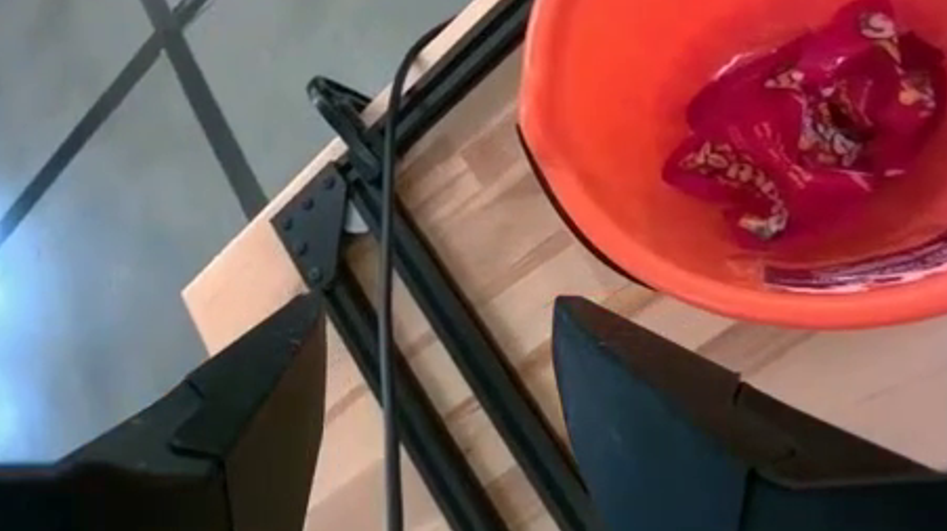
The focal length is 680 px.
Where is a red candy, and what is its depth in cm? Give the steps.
Position in the image: (815, 116)
Edge pixels: (757, 54), (865, 199)
Apparent size = sqrt((865 - 757)^2 + (199 - 54)^2) = 181 px
True size ≈ 7.6 cm
Depth = focal length * true size / apparent size = 680 * 7.6 / 181 = 28.6 cm
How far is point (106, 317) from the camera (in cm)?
186.0
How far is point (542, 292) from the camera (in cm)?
37.0
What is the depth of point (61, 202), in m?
2.012
